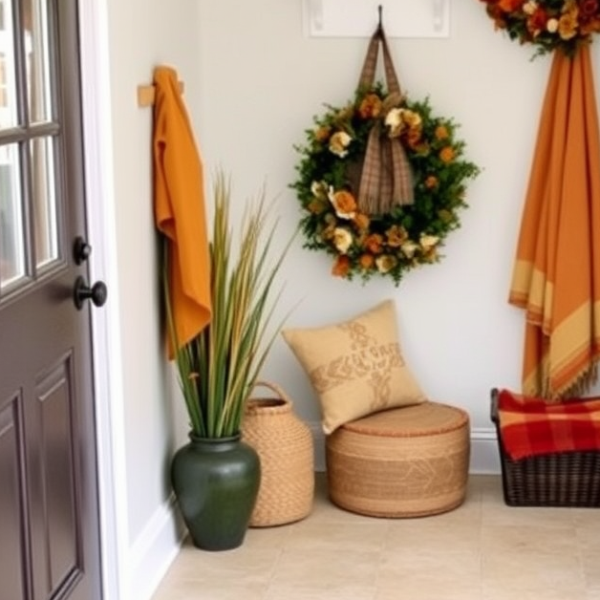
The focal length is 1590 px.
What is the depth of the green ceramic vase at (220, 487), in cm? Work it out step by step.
Opposite edges: (215, 439), (215, 552)
Actual size ~ 32.0 cm
Apparent size = 552 - 439 = 113 px
Distance = focal length * actual size / apparent size = 1590 * 32.0 / 113 = 450.3 cm
